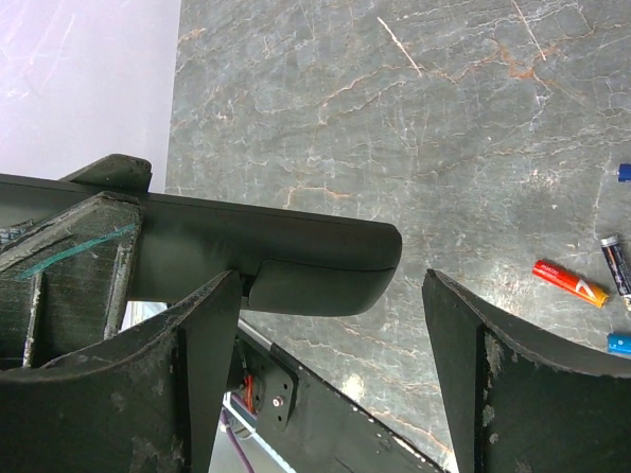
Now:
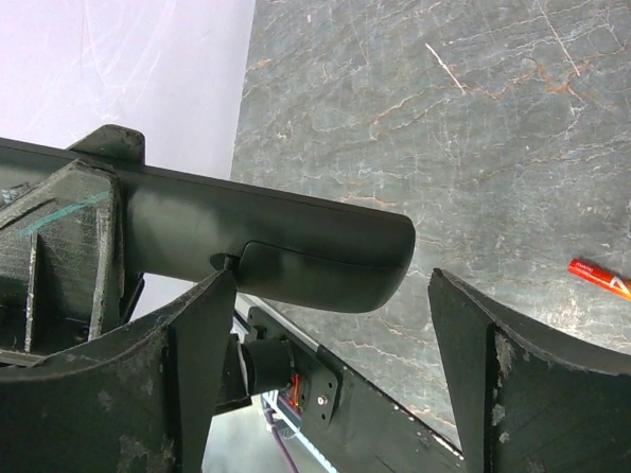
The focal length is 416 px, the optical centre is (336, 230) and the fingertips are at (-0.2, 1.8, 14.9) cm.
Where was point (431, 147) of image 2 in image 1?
[385, 135]
